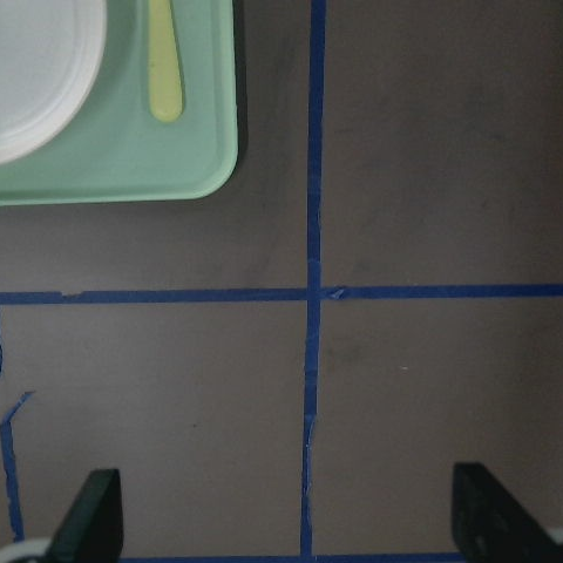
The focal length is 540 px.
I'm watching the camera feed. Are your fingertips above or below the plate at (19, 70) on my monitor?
below
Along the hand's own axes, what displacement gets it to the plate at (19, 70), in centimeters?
16.5 cm left, 17.9 cm up and 22.5 cm forward
